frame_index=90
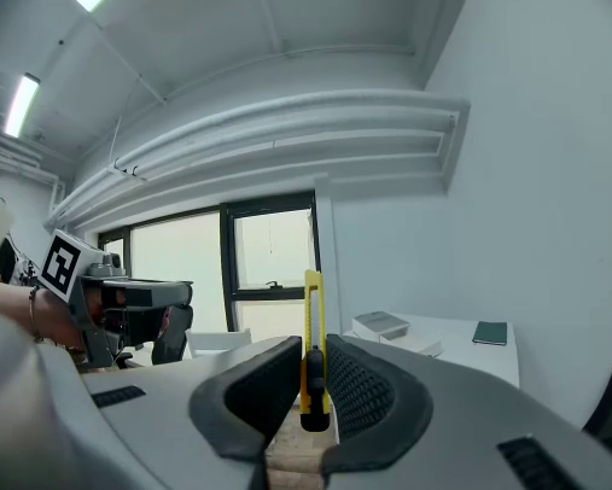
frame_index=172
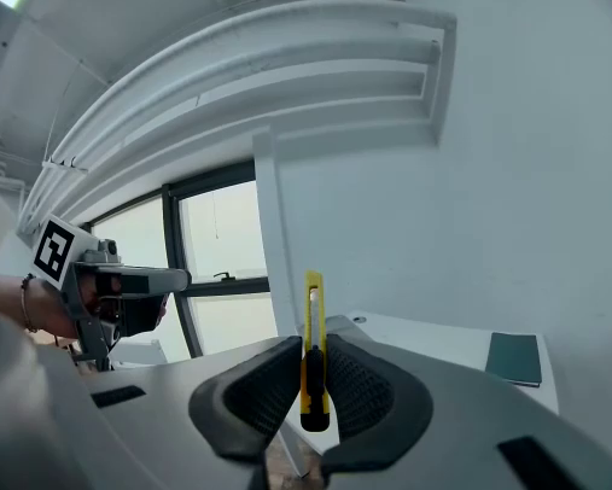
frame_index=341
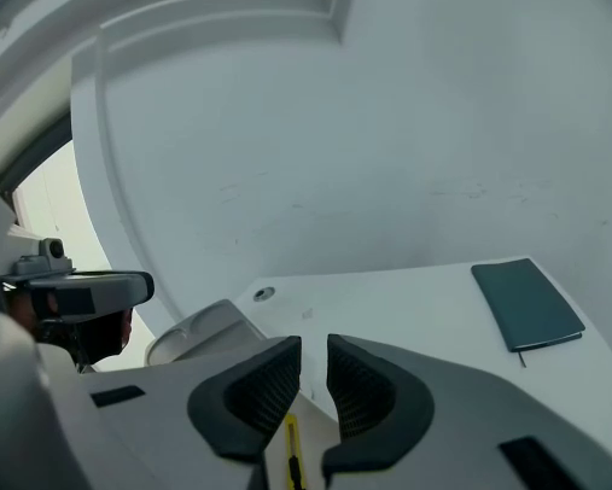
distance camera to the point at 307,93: 1.8 feet.
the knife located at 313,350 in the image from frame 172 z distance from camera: 0.3 feet.
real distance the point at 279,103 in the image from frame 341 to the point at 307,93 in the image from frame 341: 0.4 feet.
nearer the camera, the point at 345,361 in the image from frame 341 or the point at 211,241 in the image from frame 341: The point at 345,361 in the image from frame 341.
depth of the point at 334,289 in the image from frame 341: 1.4 feet.
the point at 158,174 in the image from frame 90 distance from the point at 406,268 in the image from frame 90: 7.1 feet.
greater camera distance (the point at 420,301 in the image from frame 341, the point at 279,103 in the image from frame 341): The point at 279,103 in the image from frame 341.
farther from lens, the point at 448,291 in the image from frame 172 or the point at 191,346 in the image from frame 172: The point at 191,346 in the image from frame 172.
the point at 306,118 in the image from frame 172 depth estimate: 3.0 feet.
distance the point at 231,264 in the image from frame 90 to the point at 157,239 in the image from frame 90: 3.7 feet.
